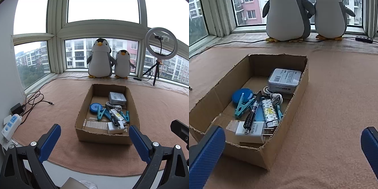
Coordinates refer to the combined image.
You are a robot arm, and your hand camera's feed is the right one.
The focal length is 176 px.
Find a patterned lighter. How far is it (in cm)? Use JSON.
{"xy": [270, 114], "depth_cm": 31.9}
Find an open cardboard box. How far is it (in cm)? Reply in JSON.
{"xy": [291, 106], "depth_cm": 29.2}
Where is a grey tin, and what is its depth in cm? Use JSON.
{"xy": [285, 81], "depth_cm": 37.5}
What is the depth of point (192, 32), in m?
0.740
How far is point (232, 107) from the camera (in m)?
0.374
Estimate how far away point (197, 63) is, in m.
0.616
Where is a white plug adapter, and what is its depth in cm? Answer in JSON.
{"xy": [253, 128], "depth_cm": 27.9}
